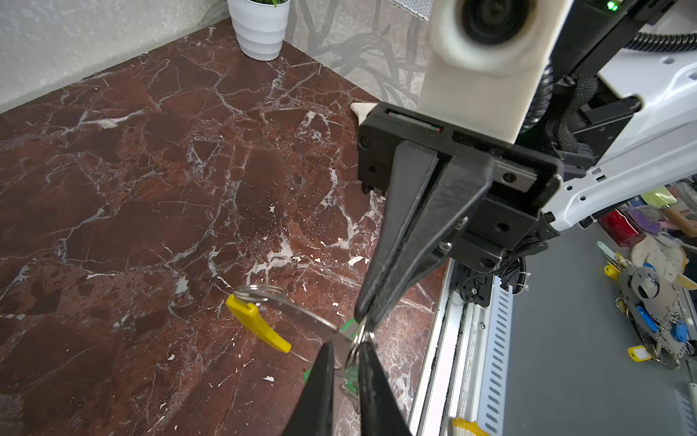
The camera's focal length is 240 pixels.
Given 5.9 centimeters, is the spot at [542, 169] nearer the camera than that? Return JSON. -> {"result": false}
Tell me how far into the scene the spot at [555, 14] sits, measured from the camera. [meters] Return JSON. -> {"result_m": 0.069}
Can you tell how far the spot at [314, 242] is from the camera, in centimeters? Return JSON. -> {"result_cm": 39.5}
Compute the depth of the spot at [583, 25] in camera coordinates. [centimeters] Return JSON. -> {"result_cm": 12.6}
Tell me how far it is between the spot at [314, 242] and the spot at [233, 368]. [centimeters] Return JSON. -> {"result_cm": 18.5}
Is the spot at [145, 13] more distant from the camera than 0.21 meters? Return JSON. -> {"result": true}
